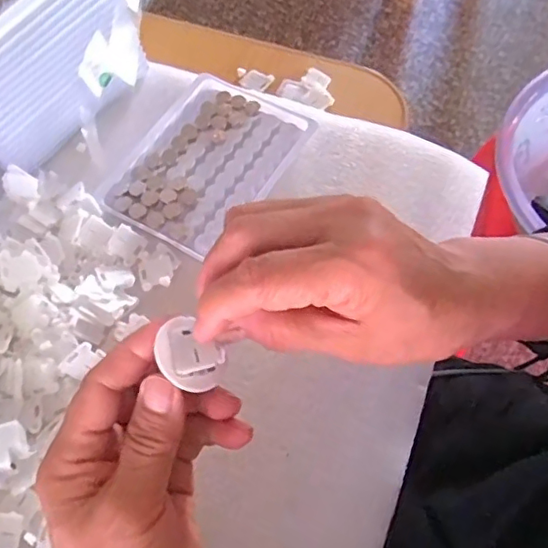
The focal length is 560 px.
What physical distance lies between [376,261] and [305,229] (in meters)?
0.030

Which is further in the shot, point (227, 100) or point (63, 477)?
point (227, 100)

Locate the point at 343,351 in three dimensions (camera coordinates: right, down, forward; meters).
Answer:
(0.028, 0.031, 0.223)

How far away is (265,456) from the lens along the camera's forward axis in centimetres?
29.3

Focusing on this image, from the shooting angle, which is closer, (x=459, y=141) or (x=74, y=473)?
(x=74, y=473)

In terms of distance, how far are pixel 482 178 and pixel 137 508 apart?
11.86 inches

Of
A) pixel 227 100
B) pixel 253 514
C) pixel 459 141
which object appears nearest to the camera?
pixel 253 514

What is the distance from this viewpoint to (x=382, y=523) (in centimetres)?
28.7

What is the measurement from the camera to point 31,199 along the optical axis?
35.4 centimetres

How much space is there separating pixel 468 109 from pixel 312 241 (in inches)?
50.80

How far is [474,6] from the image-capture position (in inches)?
59.40

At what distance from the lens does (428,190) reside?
0.377 meters

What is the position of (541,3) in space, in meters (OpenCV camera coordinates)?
(0.707, -0.715, 1.497)

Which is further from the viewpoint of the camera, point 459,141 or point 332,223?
point 459,141

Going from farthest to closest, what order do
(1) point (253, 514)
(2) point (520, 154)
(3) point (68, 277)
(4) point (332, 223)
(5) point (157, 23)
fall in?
(2) point (520, 154) > (5) point (157, 23) > (3) point (68, 277) > (1) point (253, 514) > (4) point (332, 223)

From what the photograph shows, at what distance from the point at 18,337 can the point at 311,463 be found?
6.95 inches

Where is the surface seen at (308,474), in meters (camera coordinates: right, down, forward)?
(0.018, 0.105, 0.292)

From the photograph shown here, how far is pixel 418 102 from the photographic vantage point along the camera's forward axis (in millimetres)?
1355

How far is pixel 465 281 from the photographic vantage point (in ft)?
0.765

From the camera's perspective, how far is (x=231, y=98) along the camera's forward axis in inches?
15.50

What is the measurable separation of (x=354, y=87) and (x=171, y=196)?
175 millimetres

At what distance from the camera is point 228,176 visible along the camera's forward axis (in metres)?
0.370

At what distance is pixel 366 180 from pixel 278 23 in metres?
1.259
